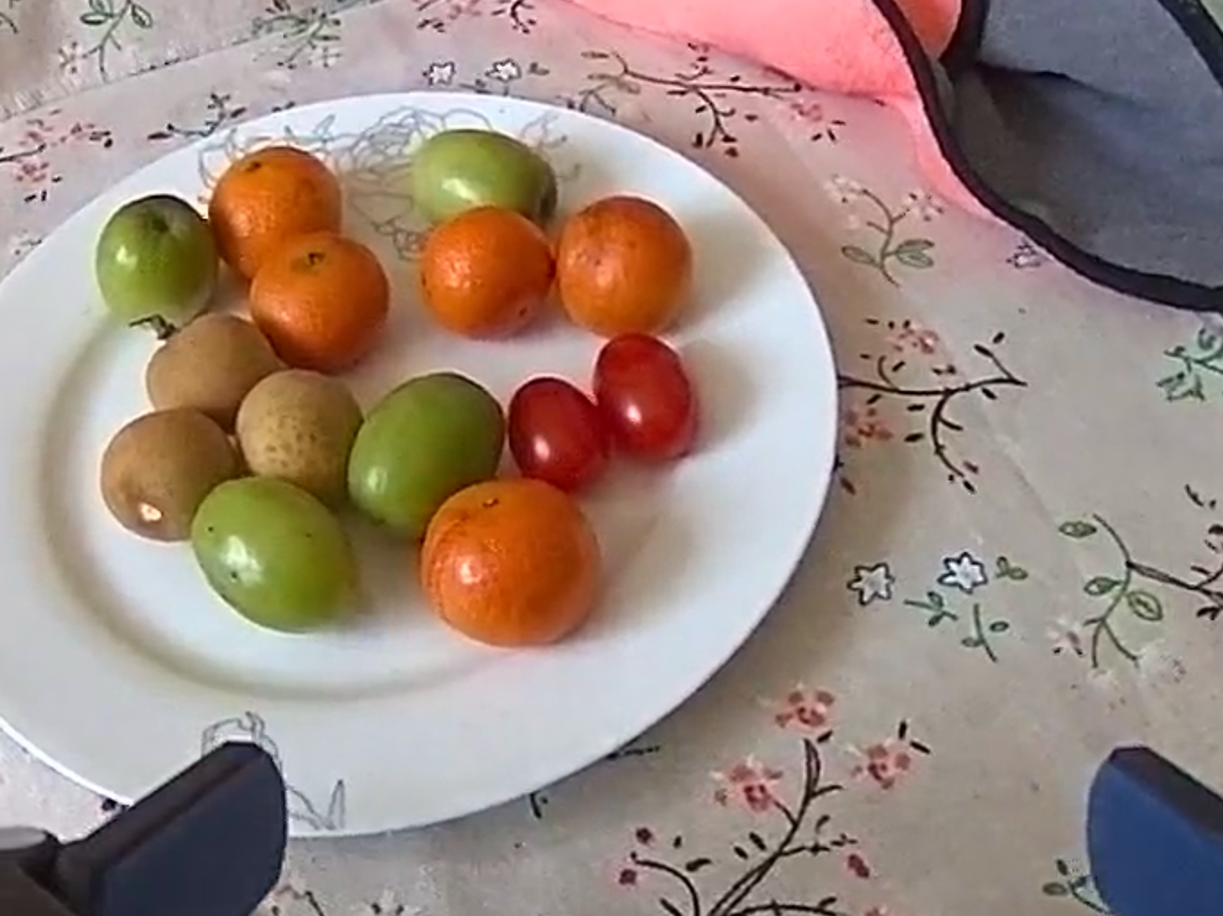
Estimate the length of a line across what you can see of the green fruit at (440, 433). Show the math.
Physical size ≈ 3.4 cm
Edges: (355, 506), (488, 393)
Size in pixels = √((488 - 355)² + (506 - 393)²) = 175 px
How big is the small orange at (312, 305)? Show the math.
Physical size ≈ 3.0 cm
Edges: (270, 347), (368, 250)
Size in pixels = √((368 - 270)² + (347 - 250)²) = 138 px
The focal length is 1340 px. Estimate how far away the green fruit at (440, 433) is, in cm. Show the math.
Depth = focal length · physical size / size in pixels = 1340 · 3.4 / 175 = 26.0 cm
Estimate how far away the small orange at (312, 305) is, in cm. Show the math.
Depth = focal length · physical size / size in pixels = 1340 · 3.0 / 138 = 29.1 cm
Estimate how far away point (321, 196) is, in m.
0.303
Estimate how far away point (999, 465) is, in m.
0.283
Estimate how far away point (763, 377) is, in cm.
28.5
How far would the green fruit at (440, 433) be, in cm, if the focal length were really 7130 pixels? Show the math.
Depth = focal length · physical size / size in pixels = 7130 · 3.4 / 175 = 138.5 cm
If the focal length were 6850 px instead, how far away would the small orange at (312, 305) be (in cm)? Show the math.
Depth = focal length · physical size / size in pixels = 6850 · 3.0 / 138 = 148.9 cm
